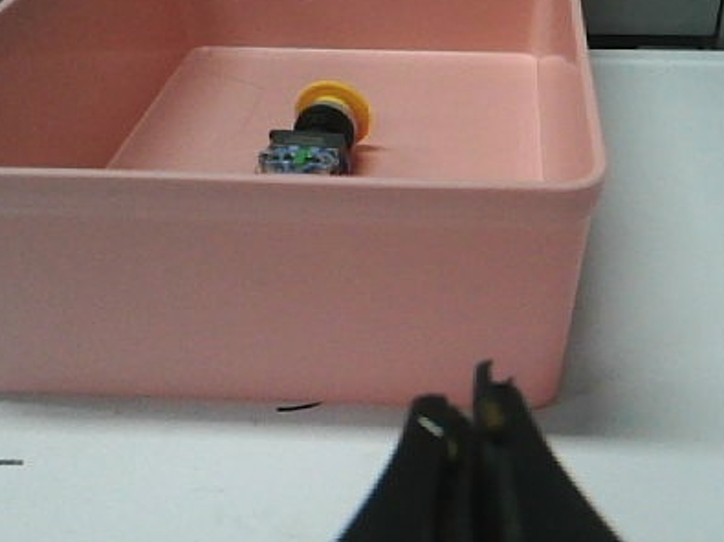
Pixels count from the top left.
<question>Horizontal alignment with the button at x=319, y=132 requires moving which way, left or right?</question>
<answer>left</answer>
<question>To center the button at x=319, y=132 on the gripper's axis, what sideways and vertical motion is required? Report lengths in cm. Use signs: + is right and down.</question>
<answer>-7, 4</answer>
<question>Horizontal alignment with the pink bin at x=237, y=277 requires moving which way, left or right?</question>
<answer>left</answer>
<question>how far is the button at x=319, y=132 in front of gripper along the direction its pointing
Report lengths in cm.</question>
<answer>31</answer>
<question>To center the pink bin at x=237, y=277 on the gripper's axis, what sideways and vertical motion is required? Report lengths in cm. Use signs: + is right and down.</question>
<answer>-7, 5</answer>
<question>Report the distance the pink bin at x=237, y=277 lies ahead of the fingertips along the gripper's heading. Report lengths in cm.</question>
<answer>17</answer>
